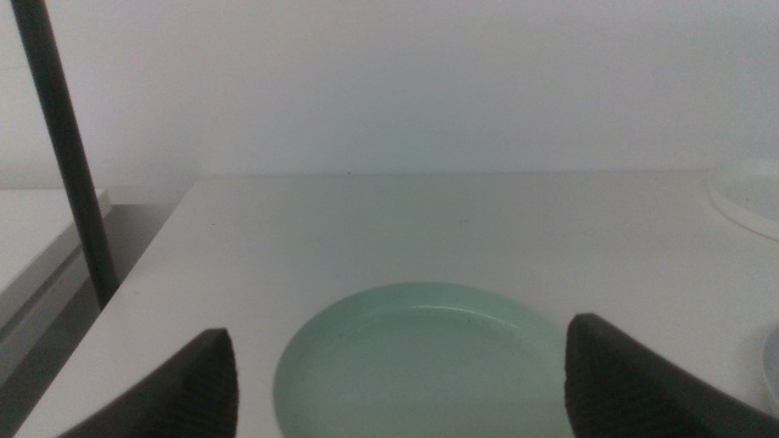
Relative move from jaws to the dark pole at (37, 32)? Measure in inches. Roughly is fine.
9 in to the left; 2 in up; 11 in forward.
